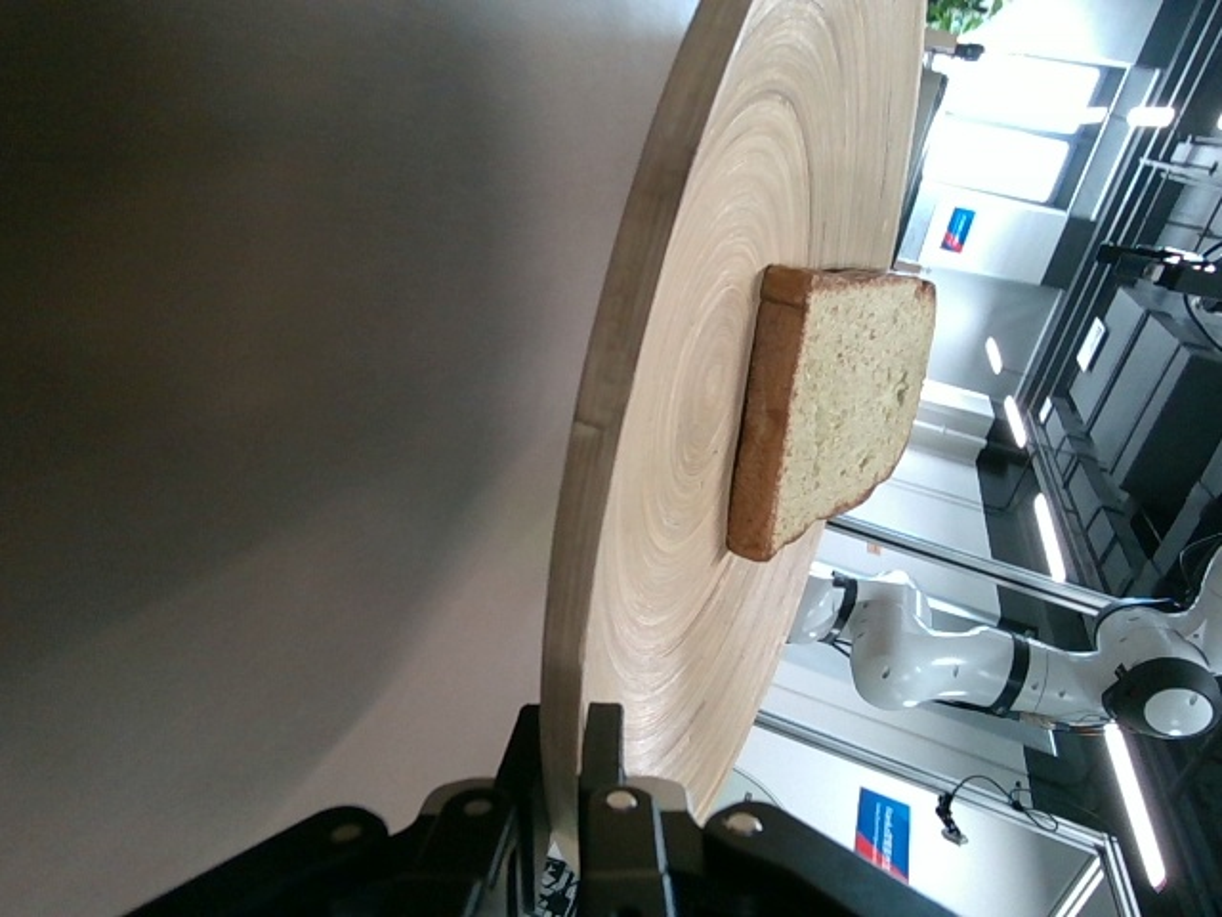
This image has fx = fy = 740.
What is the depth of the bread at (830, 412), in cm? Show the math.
Physical size ≈ 9.0 cm
Edge pixels: (814, 521), (853, 270)
Apparent size = √((853 - 814)² + (521 - 270)²) = 254 px
Distance = focal length × physical size / apparent size = 740 × 9.0 / 254 = 26.2 cm
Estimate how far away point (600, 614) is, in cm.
18.3
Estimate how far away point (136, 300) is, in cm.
16.3
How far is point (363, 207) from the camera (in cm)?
22.7
